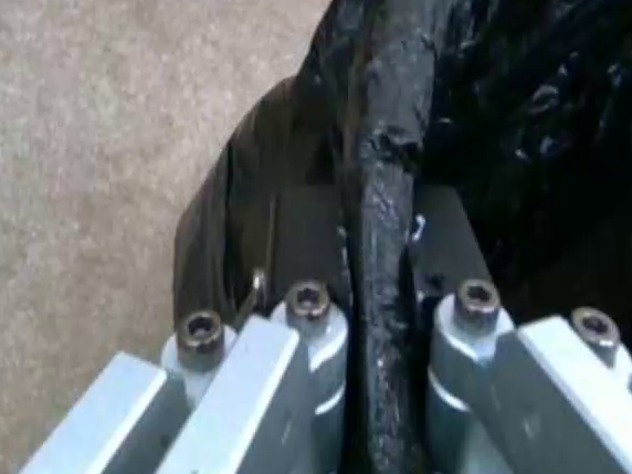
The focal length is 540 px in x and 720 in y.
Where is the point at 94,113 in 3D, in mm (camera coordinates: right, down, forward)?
(-191, -81, 457)

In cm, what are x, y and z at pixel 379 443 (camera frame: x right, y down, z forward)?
(1.0, 2.5, 8.9)

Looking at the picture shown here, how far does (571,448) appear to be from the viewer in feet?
0.22

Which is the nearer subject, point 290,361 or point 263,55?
point 290,361

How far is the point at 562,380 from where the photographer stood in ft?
0.23

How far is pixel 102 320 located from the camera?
0.40 metres

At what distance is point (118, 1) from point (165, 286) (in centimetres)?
23.4

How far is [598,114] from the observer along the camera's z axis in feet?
0.67

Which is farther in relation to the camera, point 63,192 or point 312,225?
point 63,192

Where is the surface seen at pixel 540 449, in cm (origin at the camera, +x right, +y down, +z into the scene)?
(2.9, 2.1, 7.3)

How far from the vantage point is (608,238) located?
0.733 feet

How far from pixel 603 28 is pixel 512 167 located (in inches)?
1.93

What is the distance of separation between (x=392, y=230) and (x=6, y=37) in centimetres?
45.1

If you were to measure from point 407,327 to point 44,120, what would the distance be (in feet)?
1.37

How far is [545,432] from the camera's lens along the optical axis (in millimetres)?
72

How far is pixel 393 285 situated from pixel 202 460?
0.146 feet

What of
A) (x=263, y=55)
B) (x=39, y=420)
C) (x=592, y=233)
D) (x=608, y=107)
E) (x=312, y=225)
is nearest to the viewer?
(x=312, y=225)

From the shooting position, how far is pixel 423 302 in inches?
3.59

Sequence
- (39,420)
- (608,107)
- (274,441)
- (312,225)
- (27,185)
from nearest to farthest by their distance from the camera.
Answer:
(274,441) < (312,225) < (608,107) < (39,420) < (27,185)

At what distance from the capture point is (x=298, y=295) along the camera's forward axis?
88 mm

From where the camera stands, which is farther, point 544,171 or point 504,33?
point 544,171

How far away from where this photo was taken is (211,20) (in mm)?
583

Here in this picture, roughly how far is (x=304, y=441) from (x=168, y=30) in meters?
0.51
